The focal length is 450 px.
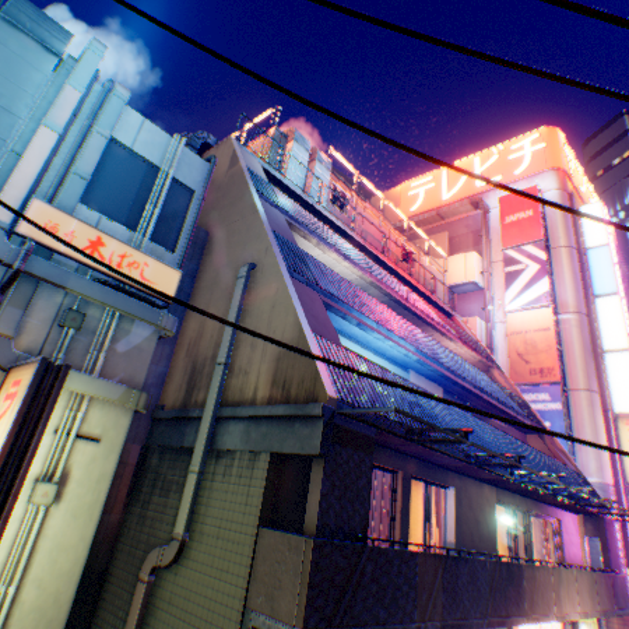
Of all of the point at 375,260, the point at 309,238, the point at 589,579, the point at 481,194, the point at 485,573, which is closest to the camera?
the point at 485,573

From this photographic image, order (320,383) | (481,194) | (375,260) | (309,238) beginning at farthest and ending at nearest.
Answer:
(481,194) → (375,260) → (309,238) → (320,383)

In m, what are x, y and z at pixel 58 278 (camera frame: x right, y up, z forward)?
(-4.07, 0.59, 7.01)

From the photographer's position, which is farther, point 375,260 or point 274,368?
point 375,260

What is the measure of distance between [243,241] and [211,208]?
2913 mm

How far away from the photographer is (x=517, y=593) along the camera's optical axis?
37.2ft

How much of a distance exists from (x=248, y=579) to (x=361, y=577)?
5.71ft

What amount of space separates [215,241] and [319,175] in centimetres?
846

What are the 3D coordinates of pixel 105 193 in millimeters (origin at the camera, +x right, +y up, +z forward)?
(-3960, 2313, 8200)

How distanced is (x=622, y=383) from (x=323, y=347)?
23.2m

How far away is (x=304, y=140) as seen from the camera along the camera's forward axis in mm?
18872

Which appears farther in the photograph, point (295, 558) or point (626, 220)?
point (626, 220)

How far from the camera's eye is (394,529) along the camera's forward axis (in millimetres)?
10649

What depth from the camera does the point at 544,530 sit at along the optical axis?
58.4ft

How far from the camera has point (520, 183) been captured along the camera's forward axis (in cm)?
3160

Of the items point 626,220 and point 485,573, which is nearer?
point 485,573

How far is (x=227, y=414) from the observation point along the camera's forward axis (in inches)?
353

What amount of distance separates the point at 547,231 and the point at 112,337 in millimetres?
28880

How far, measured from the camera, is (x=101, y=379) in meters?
7.49

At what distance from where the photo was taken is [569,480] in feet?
57.8

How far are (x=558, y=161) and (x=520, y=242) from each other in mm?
7159

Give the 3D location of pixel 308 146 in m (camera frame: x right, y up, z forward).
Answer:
(-0.28, 7.48, 19.02)

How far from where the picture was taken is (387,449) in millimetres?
10743
